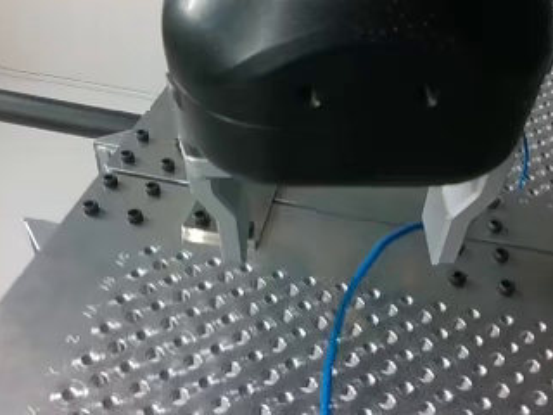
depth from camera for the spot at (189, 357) 271 millimeters
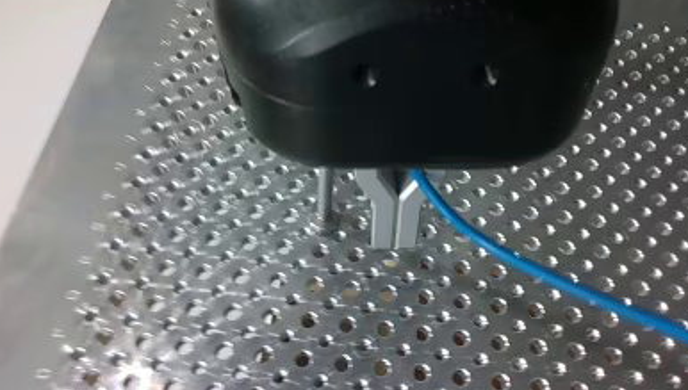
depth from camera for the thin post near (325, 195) 281 millimeters
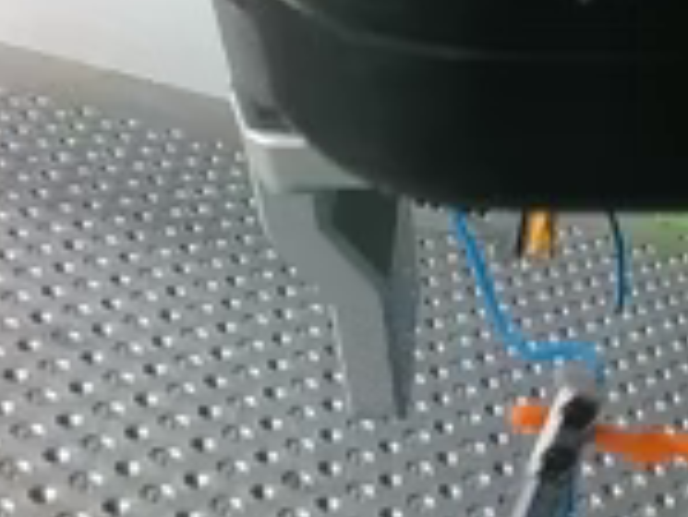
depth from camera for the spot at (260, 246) 595 millimeters
